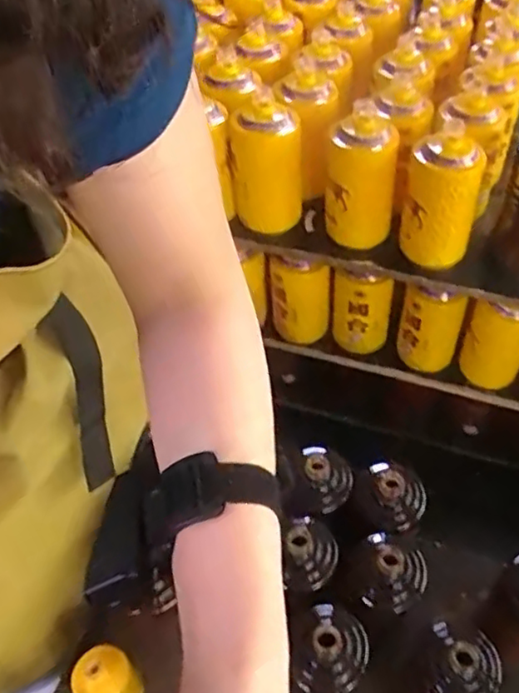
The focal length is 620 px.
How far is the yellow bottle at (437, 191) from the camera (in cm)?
77.8
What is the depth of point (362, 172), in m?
0.757
